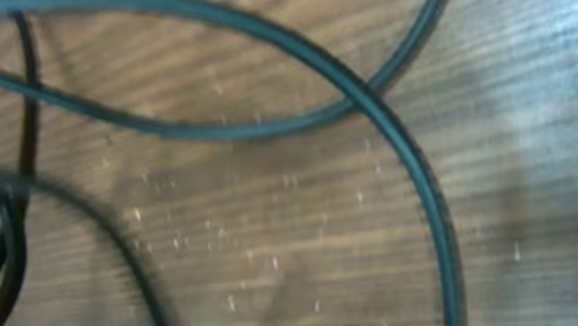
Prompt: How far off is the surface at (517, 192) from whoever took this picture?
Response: About 0.124 m.

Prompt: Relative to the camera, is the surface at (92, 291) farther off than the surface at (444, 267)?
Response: Yes.

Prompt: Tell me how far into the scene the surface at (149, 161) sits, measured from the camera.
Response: About 0.192 m.

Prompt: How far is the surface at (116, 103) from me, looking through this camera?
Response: About 0.197 m.

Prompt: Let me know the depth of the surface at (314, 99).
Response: About 0.152 m.

